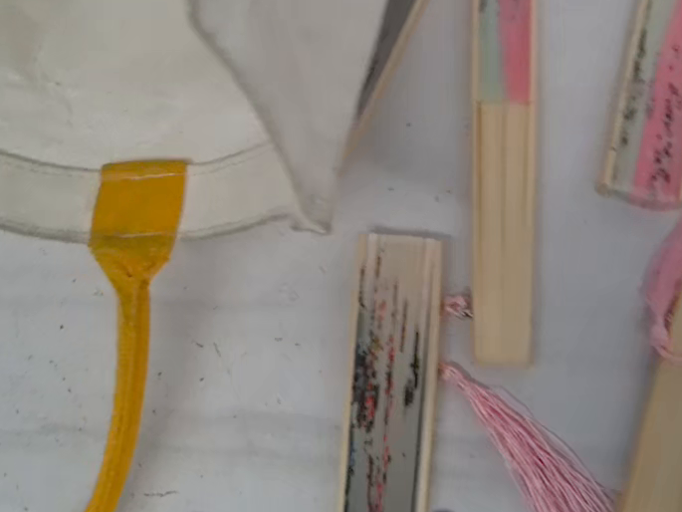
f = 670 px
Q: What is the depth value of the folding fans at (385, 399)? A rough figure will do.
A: 10 in
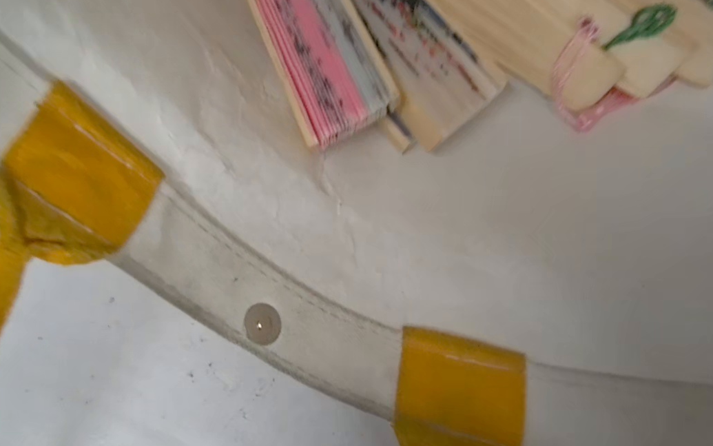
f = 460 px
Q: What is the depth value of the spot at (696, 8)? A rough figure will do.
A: 8 in
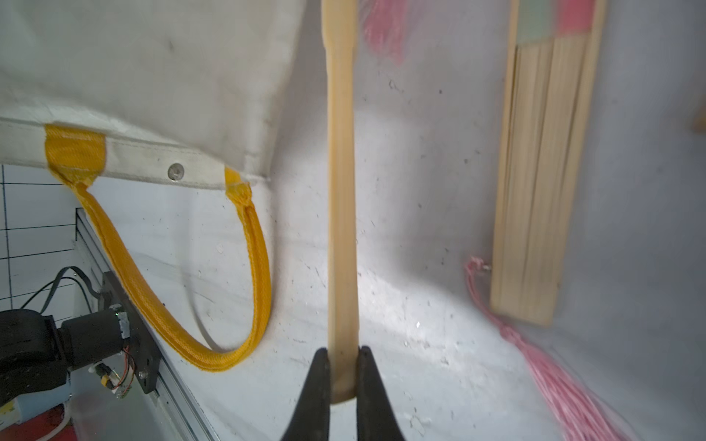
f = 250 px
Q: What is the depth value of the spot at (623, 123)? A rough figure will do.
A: 3 in
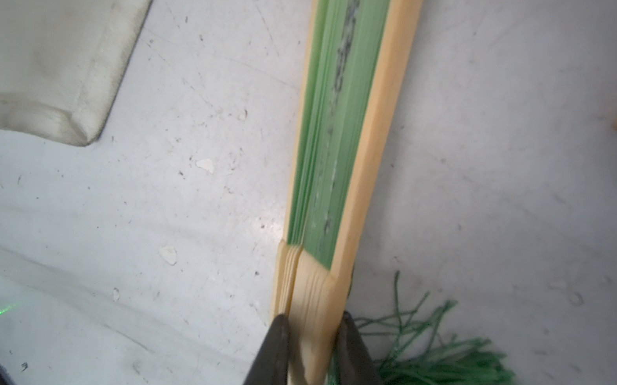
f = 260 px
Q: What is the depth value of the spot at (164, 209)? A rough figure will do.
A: 5 in
